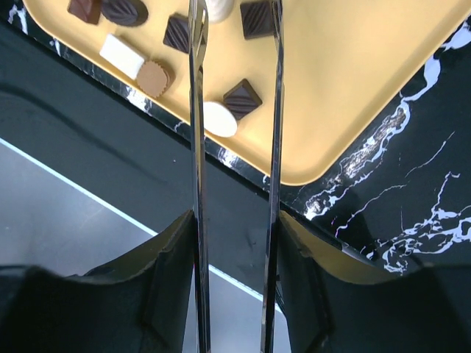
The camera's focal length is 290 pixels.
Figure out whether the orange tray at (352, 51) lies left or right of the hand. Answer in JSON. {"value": "right"}
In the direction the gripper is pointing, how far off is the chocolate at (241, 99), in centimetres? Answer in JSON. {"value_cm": 13.0}
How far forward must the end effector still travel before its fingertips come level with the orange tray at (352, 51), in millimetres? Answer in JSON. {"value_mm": 144}
